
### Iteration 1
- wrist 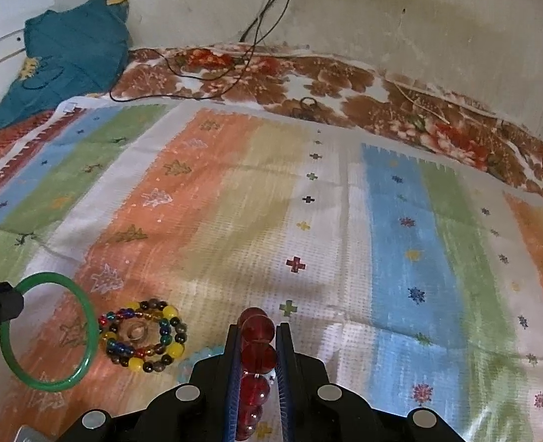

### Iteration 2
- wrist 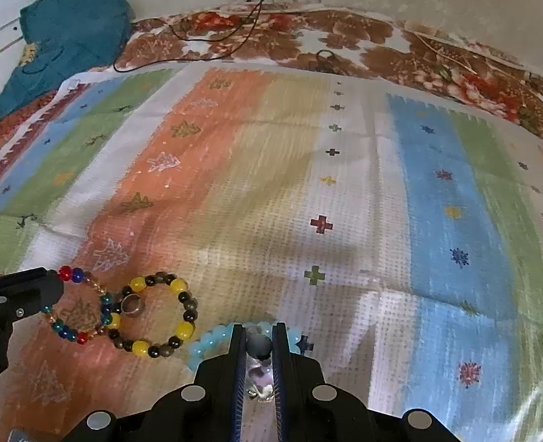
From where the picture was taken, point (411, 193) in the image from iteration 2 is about 12.0 in away.
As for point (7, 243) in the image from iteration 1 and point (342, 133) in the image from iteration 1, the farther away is point (342, 133) in the image from iteration 1.
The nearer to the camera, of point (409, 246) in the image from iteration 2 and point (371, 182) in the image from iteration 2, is point (409, 246) in the image from iteration 2.
